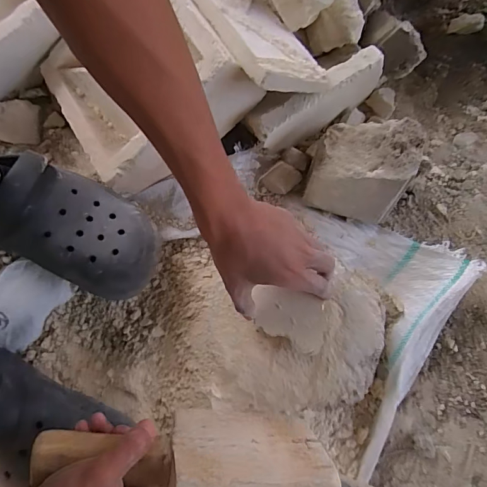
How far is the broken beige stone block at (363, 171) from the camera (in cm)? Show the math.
Endpoints: (309, 168), (418, 168)
True size ≈ 13.4 cm
Apparent size = 418 - 309 = 109 px
Focal length ≈ 400 px
Distance = focal length × true size / apparent size = 400 × 13.4 / 109 = 49.2 cm
